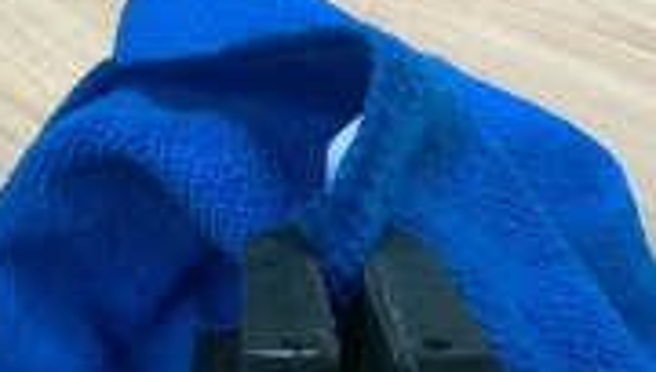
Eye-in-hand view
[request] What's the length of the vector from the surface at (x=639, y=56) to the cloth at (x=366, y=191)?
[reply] 19 cm.
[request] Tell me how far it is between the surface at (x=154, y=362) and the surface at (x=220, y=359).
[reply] 8 cm.
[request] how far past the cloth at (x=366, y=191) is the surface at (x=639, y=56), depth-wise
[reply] 16 cm.
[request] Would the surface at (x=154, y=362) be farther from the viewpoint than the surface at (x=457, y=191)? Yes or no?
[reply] Yes.
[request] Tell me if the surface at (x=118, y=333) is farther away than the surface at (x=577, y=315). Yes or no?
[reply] Yes.
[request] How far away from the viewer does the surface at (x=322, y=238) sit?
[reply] 11 cm.
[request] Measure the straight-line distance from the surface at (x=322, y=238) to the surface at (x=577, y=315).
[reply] 3 cm.
